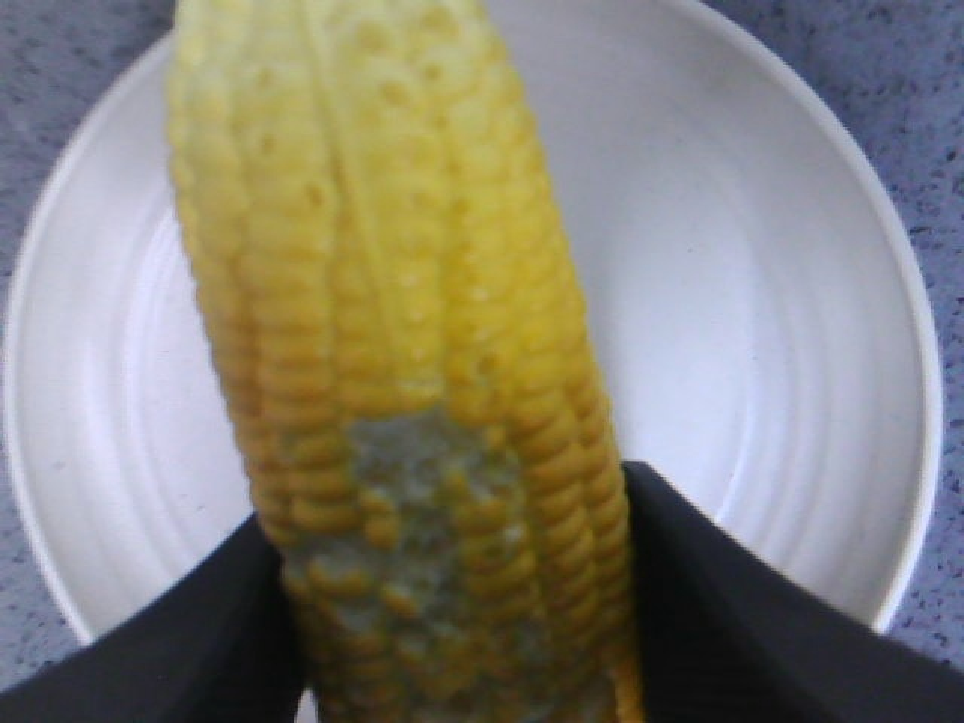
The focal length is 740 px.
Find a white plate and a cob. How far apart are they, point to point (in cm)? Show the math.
White plate: at (764, 330), depth ~ 16.0 cm
Cob: at (389, 297), depth ~ 7.7 cm
Offset across the image ~ 7.2 cm
Depth offset = 16.0 - 7.7 = 8.3 cm
Straight-line distance = sqrt(offset across the image**2 + depth offset**2) = sqrt(7.2**2 + 8.3**2) = 11.0 cm
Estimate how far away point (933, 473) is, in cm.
14.6
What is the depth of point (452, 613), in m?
0.087
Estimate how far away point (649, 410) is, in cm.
17.0
